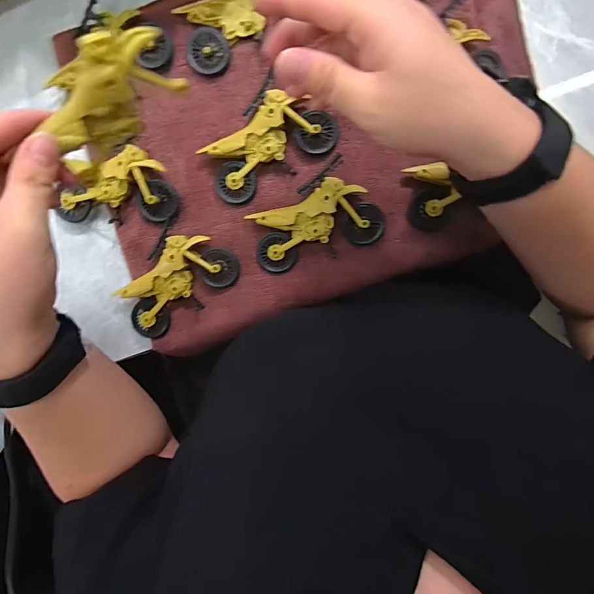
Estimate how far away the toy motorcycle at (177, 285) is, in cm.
35.0
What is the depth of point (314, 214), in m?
0.326
